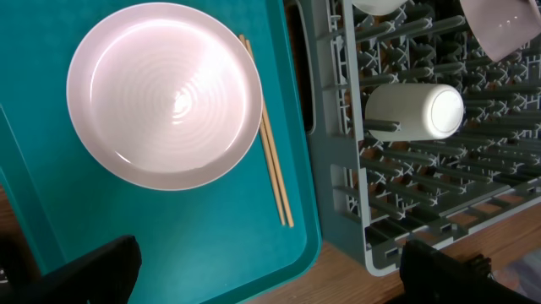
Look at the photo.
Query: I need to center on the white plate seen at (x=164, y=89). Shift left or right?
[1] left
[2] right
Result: 1
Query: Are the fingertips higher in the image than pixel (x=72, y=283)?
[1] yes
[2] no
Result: 1
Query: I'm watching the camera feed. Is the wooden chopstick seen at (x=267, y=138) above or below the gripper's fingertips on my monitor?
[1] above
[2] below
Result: 1
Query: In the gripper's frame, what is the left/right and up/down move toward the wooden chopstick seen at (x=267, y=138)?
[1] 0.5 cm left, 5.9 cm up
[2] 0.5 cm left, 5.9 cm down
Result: 2
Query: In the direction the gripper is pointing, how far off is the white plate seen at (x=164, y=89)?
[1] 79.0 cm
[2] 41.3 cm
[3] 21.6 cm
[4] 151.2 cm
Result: 3
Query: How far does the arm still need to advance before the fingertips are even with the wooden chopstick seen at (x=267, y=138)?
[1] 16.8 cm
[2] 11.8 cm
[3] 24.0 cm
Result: 3
